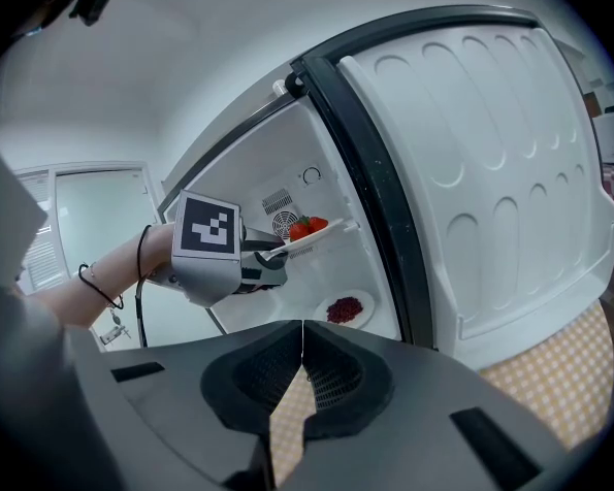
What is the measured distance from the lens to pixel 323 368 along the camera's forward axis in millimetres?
81

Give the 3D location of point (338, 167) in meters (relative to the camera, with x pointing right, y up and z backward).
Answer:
(0.042, 0.101, -0.189)

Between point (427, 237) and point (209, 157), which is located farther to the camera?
point (209, 157)

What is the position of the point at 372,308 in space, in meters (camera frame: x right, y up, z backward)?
(0.145, -0.141, -0.320)

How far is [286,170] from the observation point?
0.385m

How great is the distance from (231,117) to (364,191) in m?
1.492

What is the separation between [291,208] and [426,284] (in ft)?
1.163

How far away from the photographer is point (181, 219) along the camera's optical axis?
0.098 m

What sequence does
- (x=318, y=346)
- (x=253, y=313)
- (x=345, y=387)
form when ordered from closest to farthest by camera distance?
(x=345, y=387) < (x=318, y=346) < (x=253, y=313)

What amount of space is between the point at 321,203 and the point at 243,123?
260 mm

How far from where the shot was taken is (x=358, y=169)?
142 millimetres

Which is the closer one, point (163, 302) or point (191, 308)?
point (163, 302)

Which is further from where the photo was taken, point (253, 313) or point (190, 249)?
point (253, 313)

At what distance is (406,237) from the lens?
0.139 m

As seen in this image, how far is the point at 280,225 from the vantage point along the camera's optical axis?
0.434m

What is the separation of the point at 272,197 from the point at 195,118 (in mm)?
1461

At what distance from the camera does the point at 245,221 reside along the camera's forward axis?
472 mm

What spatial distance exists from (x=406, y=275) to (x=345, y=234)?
0.264m

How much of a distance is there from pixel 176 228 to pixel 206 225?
0.076 feet

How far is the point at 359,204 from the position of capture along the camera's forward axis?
0.195 m

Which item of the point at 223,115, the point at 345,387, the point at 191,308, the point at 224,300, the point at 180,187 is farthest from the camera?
the point at 191,308

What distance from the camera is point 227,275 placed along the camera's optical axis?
0.114 m

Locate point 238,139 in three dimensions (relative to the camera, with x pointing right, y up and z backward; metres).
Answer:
(-0.104, 0.163, -0.202)
